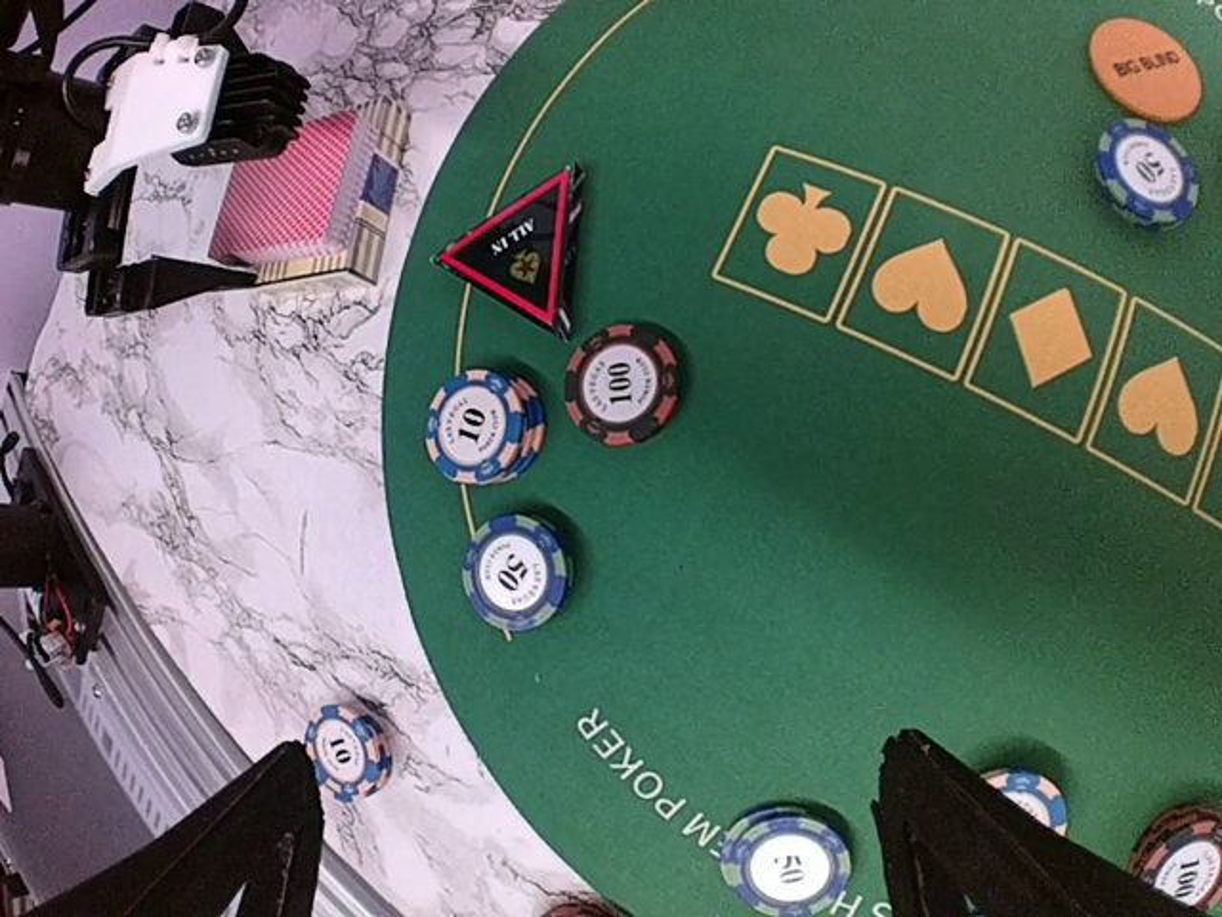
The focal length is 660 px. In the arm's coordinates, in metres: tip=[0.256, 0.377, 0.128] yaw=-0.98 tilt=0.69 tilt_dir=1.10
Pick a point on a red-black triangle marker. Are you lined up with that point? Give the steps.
Red-black triangle marker: pixel (520, 256)
Going straight down, the gripper lands at: (735, 661)
Error right in the image ≈ -0.070 m
Error up in the image ≈ 0.141 m
Image right, in the arm's axes = (cos(yaw), sin(yaw)) = (cos(-0.98), sin(-0.98)) = (0.557, -0.830)
Image up, in the arm's axes = (-sin(yaw), cos(yaw)) = (0.830, 0.557)
Move = error right × image right + error up × image up = -0.070 × (0.557, -0.830) + 0.141 × (0.830, 0.557) = (0.078, 0.137) m
Goal = tip + move = (0.256, 0.377) + (0.078, 0.137) = (0.334, 0.514) m
Length of the move = √(0.078² + 0.137²) = 0.158 m
Lined up (within 0.02 m)? 0.158 ≥ 0.02, so no
